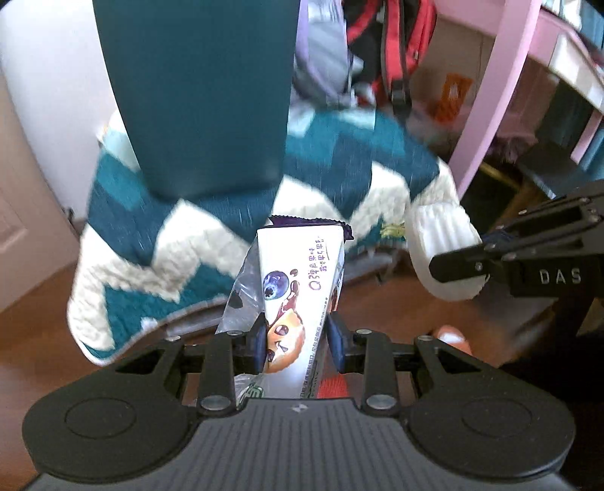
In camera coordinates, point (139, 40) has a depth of 168 mm.
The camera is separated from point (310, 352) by 119 mm.
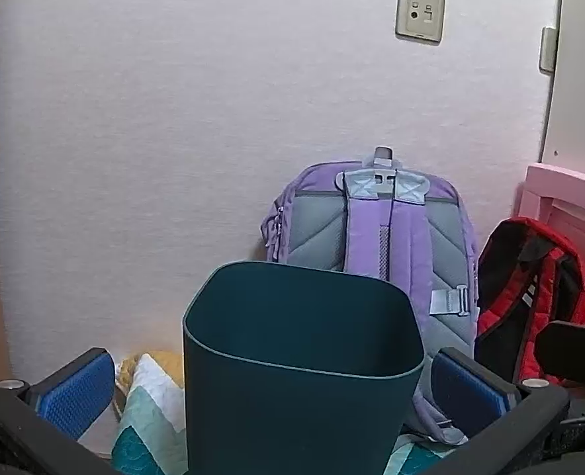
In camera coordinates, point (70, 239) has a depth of 800 mm.
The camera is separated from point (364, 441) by 407 mm.
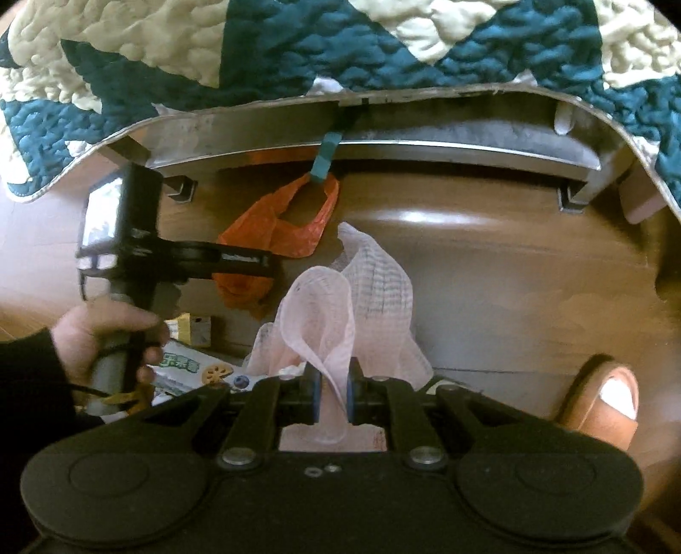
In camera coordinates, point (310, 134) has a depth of 283 mm.
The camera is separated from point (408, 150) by 272 mm.
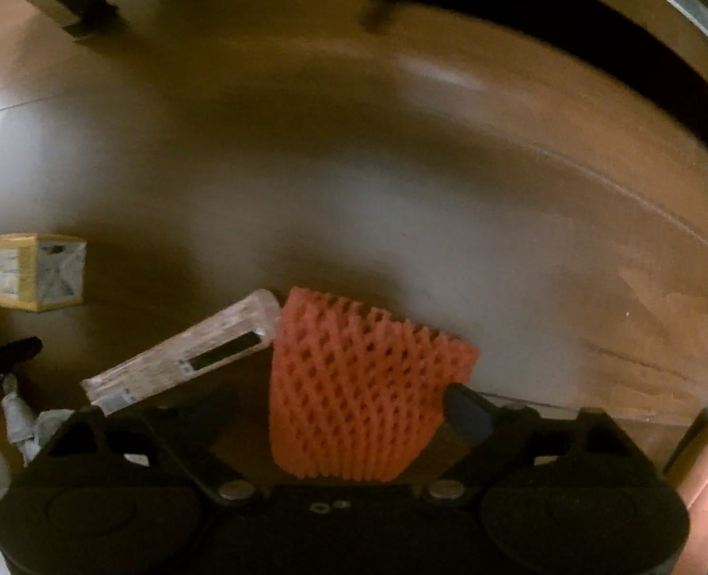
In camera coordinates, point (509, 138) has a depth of 170 mm.
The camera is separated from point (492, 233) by 174 mm.
